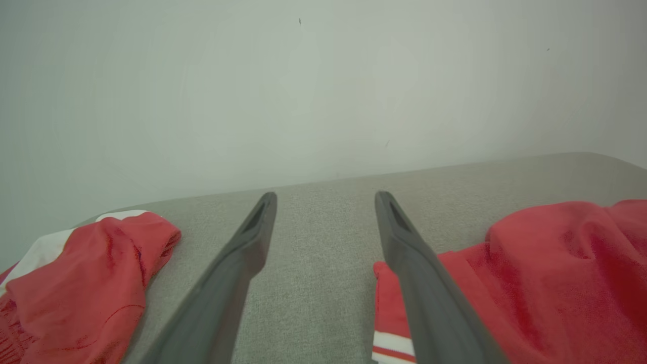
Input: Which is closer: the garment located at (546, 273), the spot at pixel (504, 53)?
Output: garment located at (546, 273)
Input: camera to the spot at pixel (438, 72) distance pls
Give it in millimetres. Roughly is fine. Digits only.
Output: 505
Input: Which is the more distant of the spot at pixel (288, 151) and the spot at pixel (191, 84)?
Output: spot at pixel (288, 151)
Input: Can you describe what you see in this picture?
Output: My two dark gripper fingers are over a grey surface against a pale wall, with red and white fabric on the left and more red fabric with white stripes on the right.
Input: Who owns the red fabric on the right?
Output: I can't tell who owns it from the photo.
